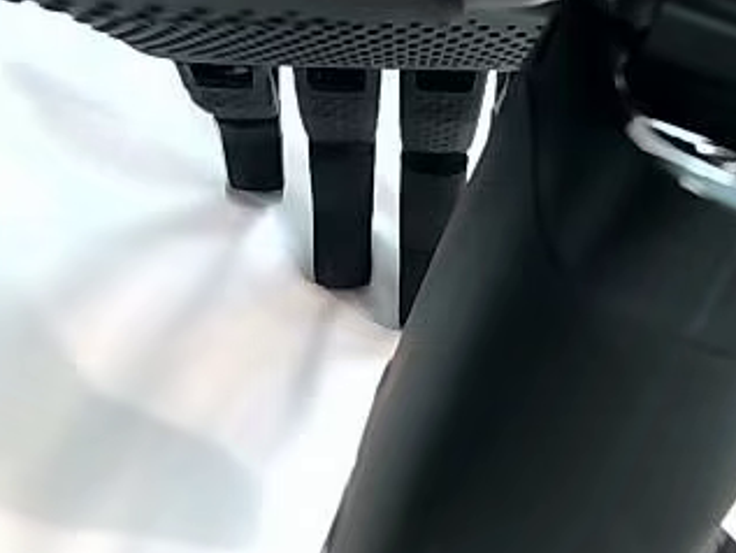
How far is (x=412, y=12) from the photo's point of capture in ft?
0.219

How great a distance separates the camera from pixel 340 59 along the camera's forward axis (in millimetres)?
93

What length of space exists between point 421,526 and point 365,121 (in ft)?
0.280

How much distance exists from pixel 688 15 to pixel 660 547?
0.167 feet

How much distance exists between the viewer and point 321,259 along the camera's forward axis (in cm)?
15.6

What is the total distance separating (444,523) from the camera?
0.245 ft

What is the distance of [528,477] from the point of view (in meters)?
0.069

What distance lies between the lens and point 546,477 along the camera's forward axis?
68mm

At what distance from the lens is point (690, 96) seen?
59mm

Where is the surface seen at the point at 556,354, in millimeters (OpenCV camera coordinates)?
(17, 7, 63)

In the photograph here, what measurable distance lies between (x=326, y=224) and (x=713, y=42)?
4.14 inches

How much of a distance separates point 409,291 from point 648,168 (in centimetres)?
10.2

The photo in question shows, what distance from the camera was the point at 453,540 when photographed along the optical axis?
75 mm

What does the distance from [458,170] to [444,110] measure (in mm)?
18

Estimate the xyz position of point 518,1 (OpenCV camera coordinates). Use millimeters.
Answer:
(14, -26, 63)

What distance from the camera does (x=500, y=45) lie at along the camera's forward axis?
86mm

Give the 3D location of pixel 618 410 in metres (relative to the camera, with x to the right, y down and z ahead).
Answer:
(0.022, 0.012, 0.063)
